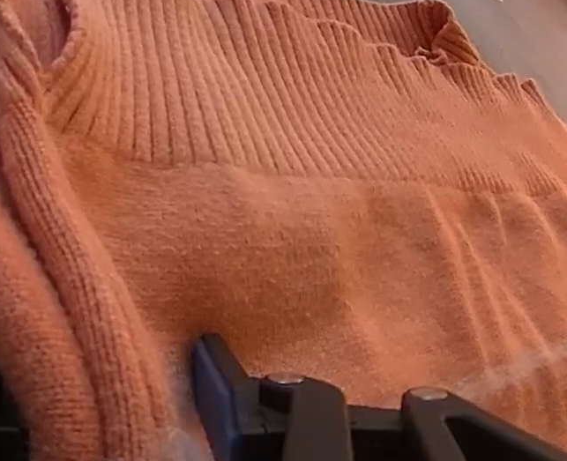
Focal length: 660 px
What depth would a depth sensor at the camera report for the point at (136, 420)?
Roughly 10.8 cm from the viewpoint.
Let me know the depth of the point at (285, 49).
Around 24.7 cm.
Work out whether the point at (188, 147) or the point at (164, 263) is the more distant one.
It's the point at (188, 147).
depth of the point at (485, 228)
Roughly 28.5 cm.
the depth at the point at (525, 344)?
About 26.0 cm from the camera.
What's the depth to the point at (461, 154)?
It's about 29.9 cm away.
